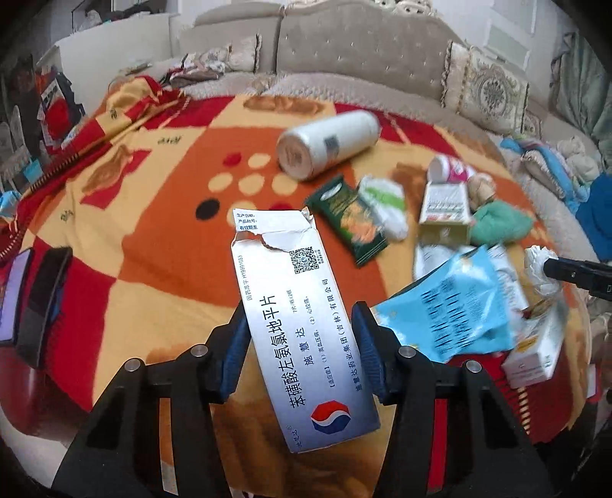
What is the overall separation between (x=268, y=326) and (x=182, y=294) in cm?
11.8

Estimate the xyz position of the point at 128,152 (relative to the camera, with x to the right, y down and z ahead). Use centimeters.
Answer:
(-32.5, -18.1, 32.3)

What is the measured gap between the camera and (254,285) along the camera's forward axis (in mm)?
101

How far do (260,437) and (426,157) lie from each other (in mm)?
448

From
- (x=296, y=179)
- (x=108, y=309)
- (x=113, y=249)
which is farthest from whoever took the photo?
(x=296, y=179)

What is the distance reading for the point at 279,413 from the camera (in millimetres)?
83

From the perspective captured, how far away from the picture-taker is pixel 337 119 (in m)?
0.27

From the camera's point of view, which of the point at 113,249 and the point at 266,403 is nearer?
the point at 266,403

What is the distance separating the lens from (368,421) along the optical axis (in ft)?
0.27

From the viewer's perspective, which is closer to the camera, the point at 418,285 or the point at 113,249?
the point at 418,285

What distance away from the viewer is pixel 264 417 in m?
0.13

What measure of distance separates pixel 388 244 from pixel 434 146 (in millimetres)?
323

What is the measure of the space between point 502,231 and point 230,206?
1.022 ft

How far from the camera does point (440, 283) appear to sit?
14.7cm

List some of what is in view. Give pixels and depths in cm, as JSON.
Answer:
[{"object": "silver can", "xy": [327, 143], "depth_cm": 24.6}, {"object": "green snack packet", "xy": [350, 220], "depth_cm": 21.1}, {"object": "torn medicine box", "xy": [298, 325], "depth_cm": 9.6}]

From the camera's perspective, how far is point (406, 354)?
7.3cm

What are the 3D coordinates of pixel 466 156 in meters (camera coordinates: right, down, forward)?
(0.356, -0.202, 0.392)

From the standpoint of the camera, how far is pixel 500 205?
202 millimetres
